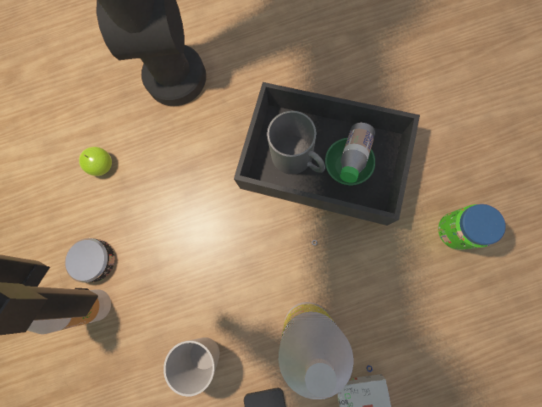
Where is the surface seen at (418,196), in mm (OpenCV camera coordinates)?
(290, -14, 654)

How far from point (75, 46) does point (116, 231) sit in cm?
45.7

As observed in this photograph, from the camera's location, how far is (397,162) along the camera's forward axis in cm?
65.3

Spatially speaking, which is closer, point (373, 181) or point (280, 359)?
point (280, 359)

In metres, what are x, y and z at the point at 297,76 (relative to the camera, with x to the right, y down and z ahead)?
(0.058, -0.275, 0.722)

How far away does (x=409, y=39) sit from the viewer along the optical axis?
72.2cm

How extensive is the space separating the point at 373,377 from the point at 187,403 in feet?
1.106

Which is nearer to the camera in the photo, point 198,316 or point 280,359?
point 280,359

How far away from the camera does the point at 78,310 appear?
0.959 feet

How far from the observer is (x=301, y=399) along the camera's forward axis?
0.596 meters

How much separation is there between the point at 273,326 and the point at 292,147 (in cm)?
35.4

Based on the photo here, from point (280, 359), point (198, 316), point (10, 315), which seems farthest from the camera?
point (198, 316)

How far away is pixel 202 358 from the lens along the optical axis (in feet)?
2.025

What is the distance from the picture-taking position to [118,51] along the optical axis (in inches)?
22.23

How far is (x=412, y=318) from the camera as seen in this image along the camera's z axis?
2.002 ft

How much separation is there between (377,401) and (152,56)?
2.323 feet

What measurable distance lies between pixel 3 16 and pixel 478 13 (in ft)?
3.620

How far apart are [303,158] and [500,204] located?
0.395m

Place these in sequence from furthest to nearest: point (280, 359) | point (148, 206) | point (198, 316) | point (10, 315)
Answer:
point (148, 206), point (198, 316), point (280, 359), point (10, 315)

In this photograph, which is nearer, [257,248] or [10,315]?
[10,315]

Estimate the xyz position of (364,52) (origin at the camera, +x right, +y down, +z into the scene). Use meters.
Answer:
(0.203, -0.326, 0.723)

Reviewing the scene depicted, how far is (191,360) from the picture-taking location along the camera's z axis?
61.8 cm

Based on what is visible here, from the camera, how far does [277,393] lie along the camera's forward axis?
59.3cm
